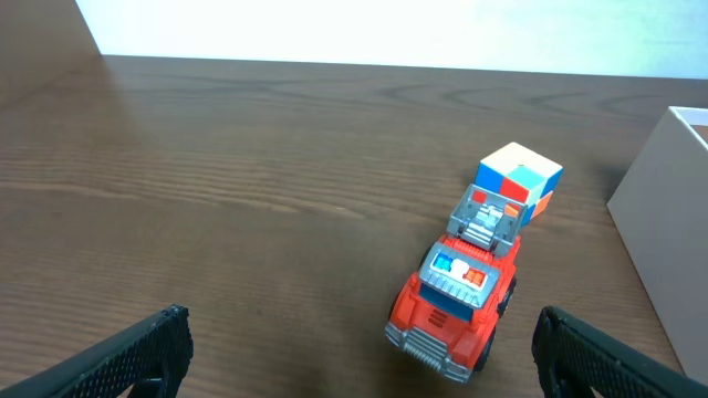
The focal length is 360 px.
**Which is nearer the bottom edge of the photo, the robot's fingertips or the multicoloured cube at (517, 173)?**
The robot's fingertips are nearer the bottom of the photo than the multicoloured cube at (517, 173).

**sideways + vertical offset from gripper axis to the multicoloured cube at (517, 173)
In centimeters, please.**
Go 13.2cm to the right and 3.7cm down.

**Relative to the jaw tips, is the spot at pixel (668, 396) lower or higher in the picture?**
The spot at pixel (668, 396) is lower in the picture.

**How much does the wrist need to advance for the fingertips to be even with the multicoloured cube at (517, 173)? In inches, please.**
8.0in in the pointing direction.

